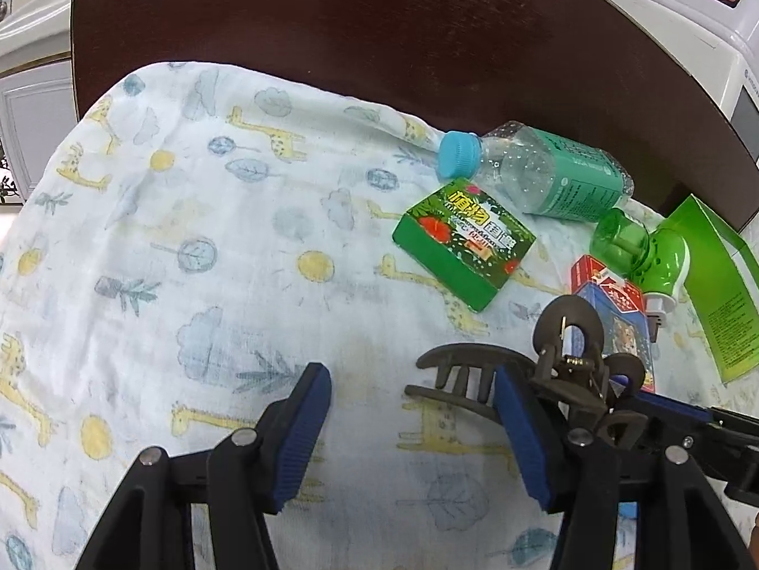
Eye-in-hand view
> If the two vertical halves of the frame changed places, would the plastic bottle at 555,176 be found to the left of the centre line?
yes
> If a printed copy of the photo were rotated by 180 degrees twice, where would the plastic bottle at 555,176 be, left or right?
right
